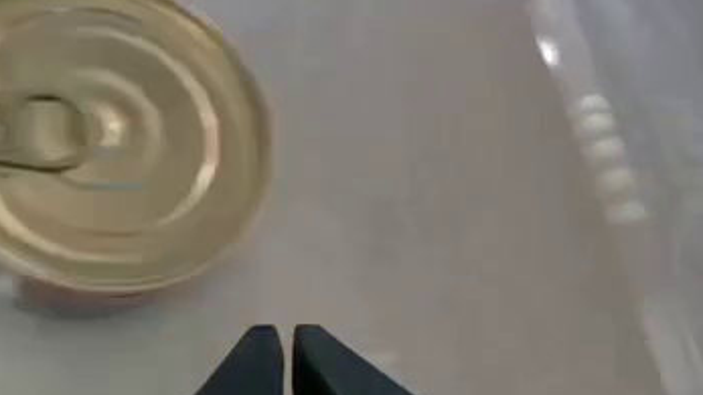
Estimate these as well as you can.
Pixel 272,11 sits 25 centimeters from the camera.
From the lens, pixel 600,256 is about 28 centimeters away.
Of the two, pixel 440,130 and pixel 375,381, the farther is pixel 440,130.
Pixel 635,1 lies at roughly 37 centimeters from the camera.
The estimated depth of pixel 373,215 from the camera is 23 centimeters.
